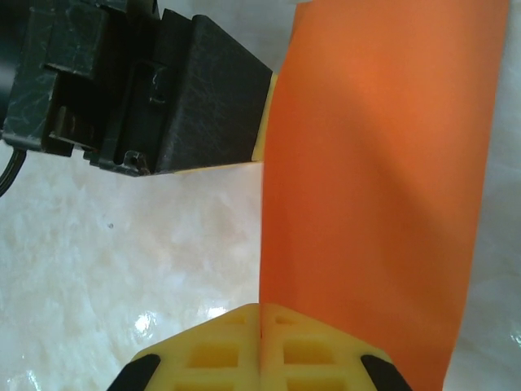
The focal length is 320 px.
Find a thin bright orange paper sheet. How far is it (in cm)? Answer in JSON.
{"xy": [380, 118], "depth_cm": 13.4}
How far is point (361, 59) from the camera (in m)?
0.139
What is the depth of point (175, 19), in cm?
10.0
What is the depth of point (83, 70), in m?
0.081
